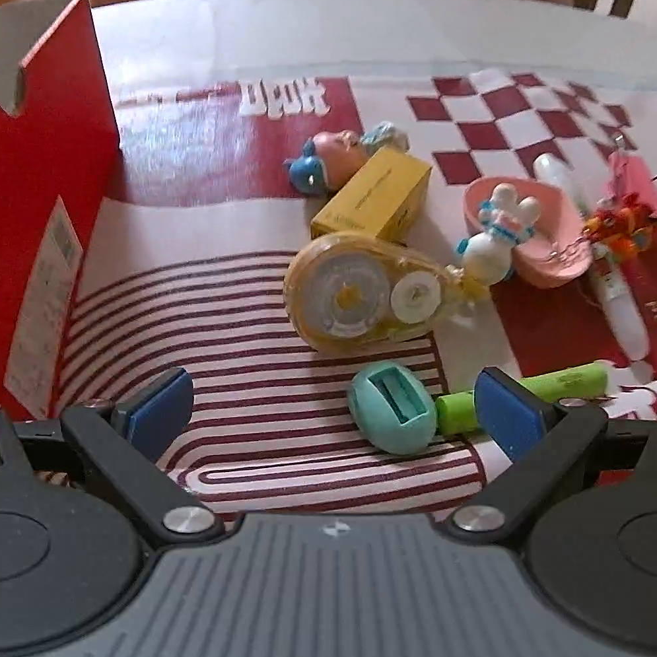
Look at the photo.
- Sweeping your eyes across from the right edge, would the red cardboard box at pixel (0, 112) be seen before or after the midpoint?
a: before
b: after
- b: after
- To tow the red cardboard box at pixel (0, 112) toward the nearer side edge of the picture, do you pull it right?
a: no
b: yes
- a: no
